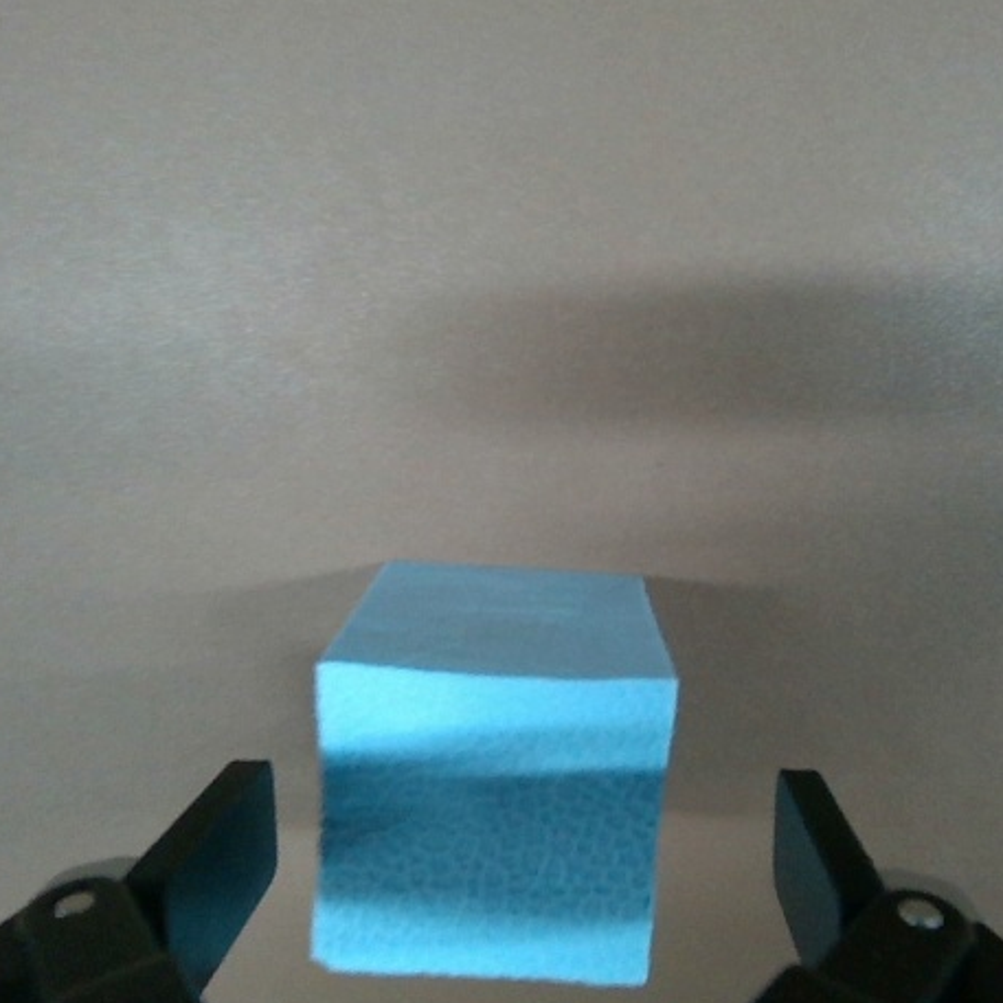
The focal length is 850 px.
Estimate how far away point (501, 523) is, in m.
0.193
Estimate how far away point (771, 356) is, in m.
0.189
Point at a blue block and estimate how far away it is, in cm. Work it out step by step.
Location: (497, 701)
Endpoints: (323, 764), (660, 781)
Span in pixels = √((660 − 323)² + (781 − 764)²) = 337 px
True span ≈ 5.3 cm
Distance from the camera = focal length × true span / span in pixels = 850 × 5.3 / 337 = 13.4 cm
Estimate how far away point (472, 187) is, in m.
0.181
